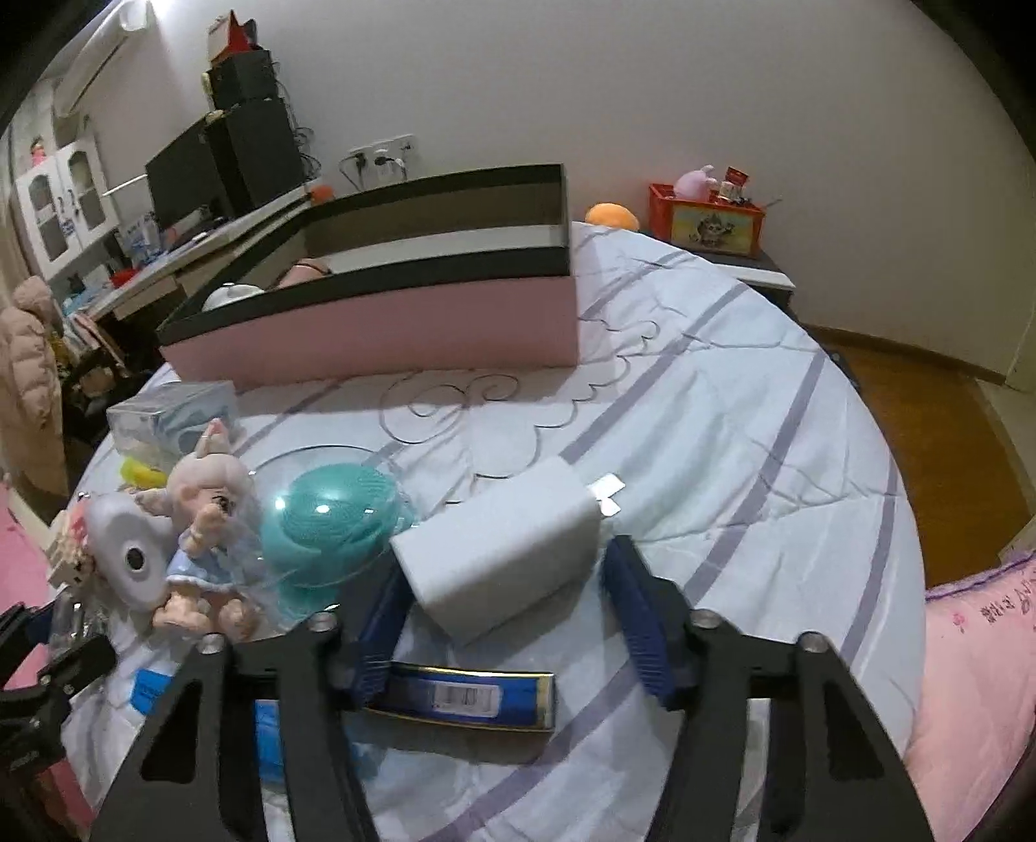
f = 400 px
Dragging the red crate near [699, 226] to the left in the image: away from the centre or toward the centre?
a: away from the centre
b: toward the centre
b
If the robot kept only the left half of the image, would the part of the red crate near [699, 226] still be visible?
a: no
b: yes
a
